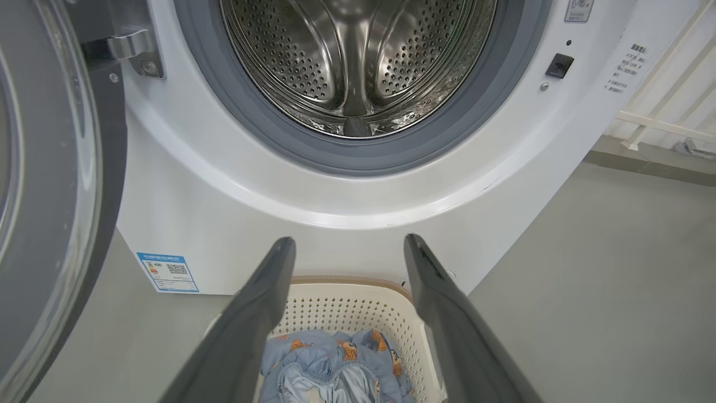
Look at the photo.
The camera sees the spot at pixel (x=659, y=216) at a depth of 96.2cm.
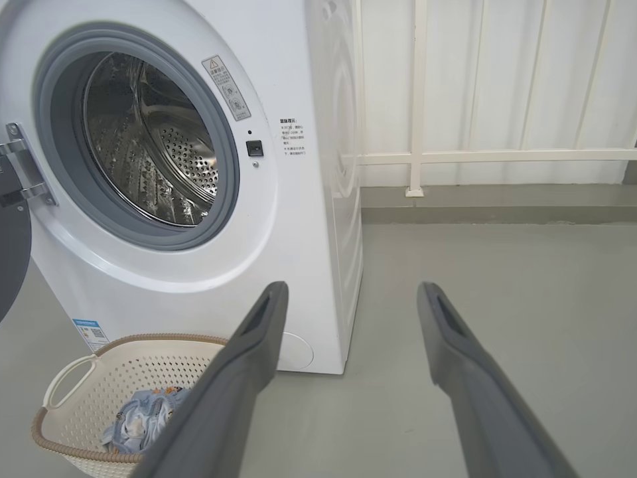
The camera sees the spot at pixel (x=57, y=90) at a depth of 47.2cm.
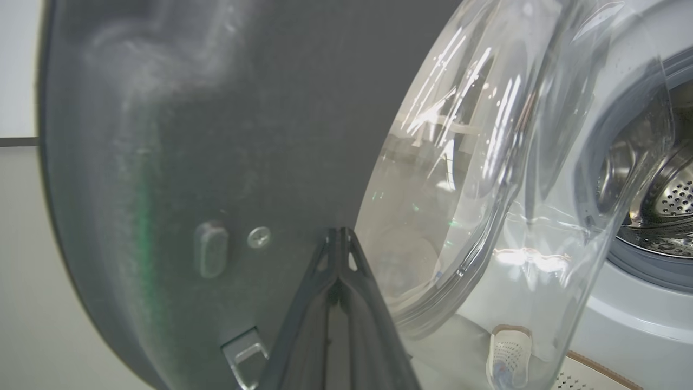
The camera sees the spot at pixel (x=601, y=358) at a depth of 41.6cm.
